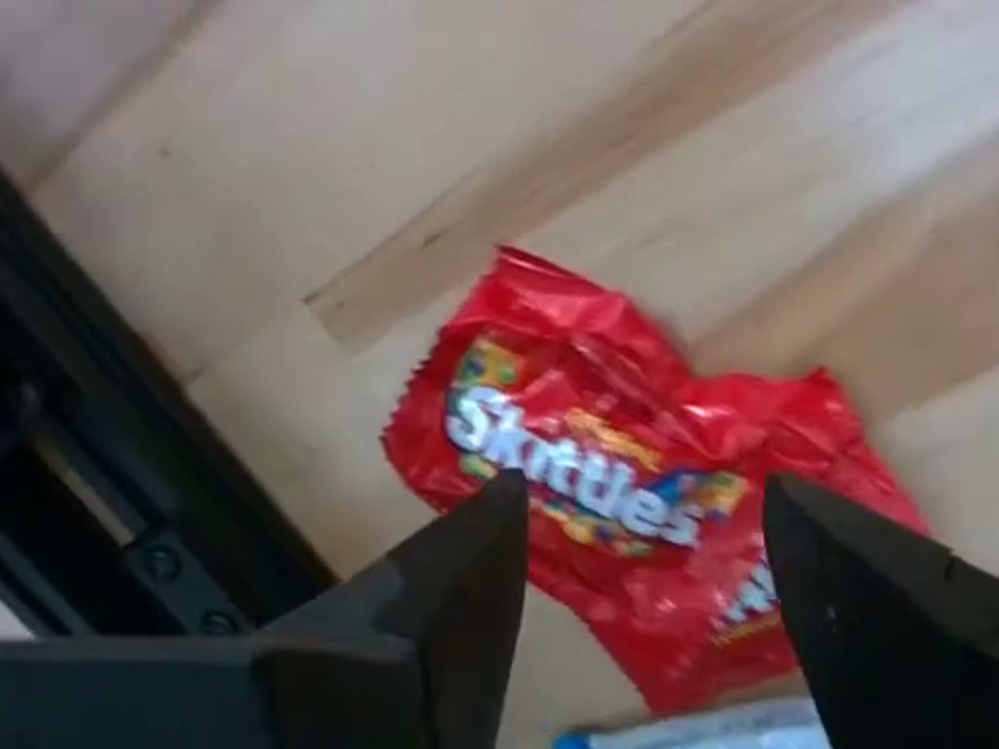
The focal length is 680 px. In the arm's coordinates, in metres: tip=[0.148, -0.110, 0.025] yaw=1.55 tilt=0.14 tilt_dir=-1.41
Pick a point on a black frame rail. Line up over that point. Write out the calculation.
Black frame rail: at (40, 523)
Going straight down, the gripper lands at: (656, 436)
Offset right in the picture ≈ -0.153 m
Offset up in the picture ≈ -0.037 m
Picture right, in the arm's axes = (cos(yaw), sin(yaw)) = (cos(1.55), sin(1.55)) = (0.021, 1.000)
Picture up, in the arm's axes = (-sin(yaw), cos(yaw)) = (-1.000, 0.021)
Move = offset right × picture right + offset up × picture up = -0.153 × (0.021, 1.000) + (-0.037) × (-1.000, 0.021) = (0.034, -0.154) m
Goal = tip + move = (0.148, -0.110) + (0.034, -0.154) = (0.182, -0.264) m
Distance to move = √(0.034² + (-0.154)²) = 0.158 m
Lined up to begin with (within 0.02 m)? 0.158 ≥ 0.02, so no
